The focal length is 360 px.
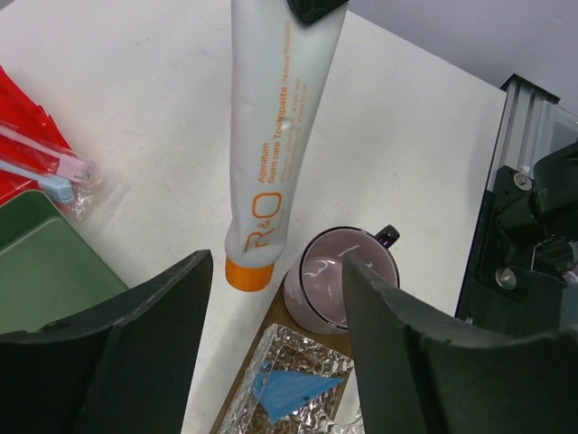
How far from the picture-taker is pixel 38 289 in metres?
0.35

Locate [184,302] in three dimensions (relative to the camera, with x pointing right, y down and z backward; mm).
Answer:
(-32, 26, -111)

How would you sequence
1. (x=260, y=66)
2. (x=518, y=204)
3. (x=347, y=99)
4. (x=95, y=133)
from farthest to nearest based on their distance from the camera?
(x=347, y=99) → (x=518, y=204) → (x=95, y=133) → (x=260, y=66)

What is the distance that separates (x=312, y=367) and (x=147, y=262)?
0.21 metres

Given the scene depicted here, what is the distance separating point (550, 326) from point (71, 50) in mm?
716

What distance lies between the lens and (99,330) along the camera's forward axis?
0.07m

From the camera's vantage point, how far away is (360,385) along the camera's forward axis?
0.343ft

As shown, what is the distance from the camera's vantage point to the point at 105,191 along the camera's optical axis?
400mm

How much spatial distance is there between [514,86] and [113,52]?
0.65m

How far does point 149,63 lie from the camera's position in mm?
478

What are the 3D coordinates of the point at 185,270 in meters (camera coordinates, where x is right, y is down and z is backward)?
(-0.033, 0.016, -0.117)

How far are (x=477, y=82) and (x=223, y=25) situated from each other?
1.409ft

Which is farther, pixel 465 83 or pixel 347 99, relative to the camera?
pixel 465 83

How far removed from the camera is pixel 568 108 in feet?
2.03

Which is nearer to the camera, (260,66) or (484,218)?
(260,66)

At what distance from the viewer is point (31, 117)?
0.34 metres

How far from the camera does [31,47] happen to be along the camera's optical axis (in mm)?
451
